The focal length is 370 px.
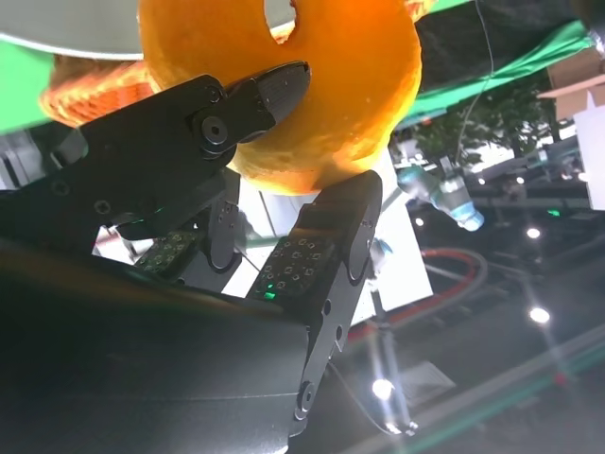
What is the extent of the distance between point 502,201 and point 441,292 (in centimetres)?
146.8

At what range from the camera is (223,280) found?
0.402 ft

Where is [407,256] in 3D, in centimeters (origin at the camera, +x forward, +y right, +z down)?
(189.6, 52.3, 15.9)

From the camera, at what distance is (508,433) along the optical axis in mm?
2315

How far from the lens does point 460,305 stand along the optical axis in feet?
12.31

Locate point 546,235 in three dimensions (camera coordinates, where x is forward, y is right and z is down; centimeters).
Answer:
(407.5, 269.0, 10.2)

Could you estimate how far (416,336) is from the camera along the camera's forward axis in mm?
3596

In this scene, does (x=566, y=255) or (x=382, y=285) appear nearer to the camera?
(x=382, y=285)

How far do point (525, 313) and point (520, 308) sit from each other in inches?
3.10

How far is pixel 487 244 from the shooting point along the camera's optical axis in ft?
15.17

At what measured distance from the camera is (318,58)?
113 mm

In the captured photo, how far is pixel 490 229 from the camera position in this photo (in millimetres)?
4647

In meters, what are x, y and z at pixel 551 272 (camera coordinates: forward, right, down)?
(3.533, 2.379, 0.455)

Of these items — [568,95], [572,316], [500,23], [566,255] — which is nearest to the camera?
[500,23]

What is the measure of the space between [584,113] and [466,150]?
1194 millimetres

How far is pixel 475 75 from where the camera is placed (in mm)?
838

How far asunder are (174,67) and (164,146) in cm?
4.7

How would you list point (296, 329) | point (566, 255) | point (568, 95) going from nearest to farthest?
point (296, 329)
point (568, 95)
point (566, 255)

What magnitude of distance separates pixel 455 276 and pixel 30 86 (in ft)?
14.73

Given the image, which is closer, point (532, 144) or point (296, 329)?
point (296, 329)

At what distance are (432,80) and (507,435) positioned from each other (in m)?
2.43

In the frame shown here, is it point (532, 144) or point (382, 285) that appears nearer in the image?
point (382, 285)

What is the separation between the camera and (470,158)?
10.624 feet
